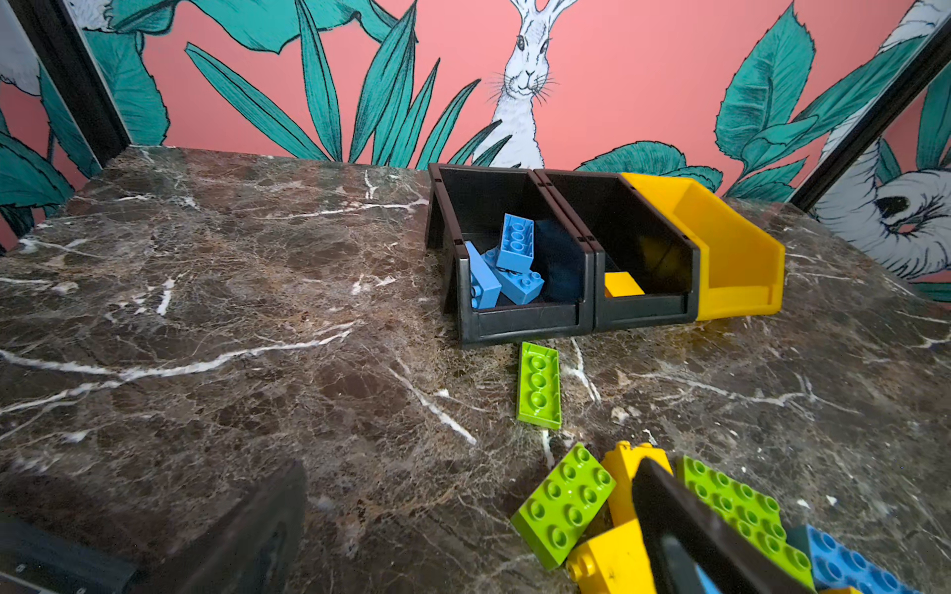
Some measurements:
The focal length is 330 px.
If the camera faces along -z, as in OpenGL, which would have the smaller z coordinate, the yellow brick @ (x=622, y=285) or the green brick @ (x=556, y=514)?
The yellow brick
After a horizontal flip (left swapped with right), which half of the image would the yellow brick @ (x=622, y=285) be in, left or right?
Left
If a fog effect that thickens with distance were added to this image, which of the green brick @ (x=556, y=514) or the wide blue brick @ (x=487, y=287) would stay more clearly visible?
The green brick
